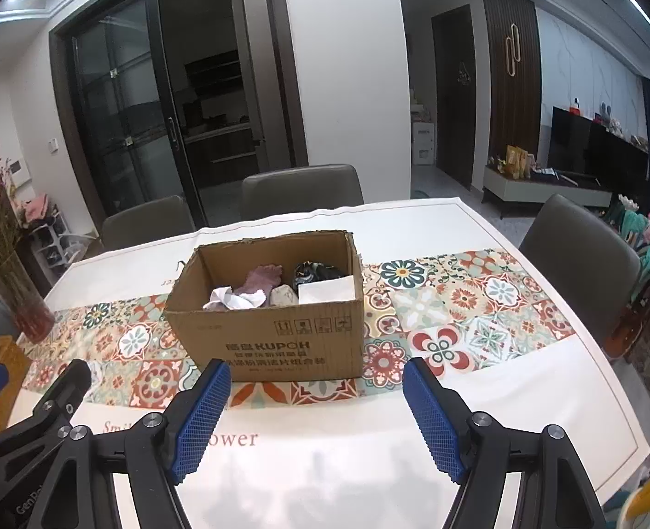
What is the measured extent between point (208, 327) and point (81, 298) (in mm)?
654

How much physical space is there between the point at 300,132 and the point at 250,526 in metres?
1.580

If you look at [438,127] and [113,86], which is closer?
[113,86]

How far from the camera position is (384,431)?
30.2cm

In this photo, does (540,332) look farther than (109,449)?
Yes

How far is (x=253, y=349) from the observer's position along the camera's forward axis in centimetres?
32.4

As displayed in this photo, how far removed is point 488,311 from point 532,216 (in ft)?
8.327

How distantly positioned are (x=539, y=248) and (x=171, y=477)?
32.83 inches

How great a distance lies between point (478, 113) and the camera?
2.227 metres

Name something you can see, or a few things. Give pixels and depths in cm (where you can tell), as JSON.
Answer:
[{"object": "purple cloth", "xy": [264, 276], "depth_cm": 42.8}, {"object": "white cloth", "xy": [231, 297], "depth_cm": 36.4}, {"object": "folded white square", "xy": [326, 290], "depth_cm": 37.5}, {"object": "chair", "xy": [583, 263]}]

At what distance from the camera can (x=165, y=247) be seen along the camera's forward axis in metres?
0.764

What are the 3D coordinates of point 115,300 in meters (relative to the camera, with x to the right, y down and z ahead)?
(-0.532, 0.080, 0.574)

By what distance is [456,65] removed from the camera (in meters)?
2.388

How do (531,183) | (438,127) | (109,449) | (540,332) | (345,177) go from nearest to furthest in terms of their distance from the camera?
(109,449) → (540,332) → (345,177) → (531,183) → (438,127)

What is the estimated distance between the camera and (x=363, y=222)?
0.743 m

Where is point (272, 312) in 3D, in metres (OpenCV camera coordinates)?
(-0.053, 0.048, 0.284)

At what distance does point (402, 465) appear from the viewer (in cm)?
26.2

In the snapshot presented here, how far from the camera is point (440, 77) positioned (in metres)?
2.823
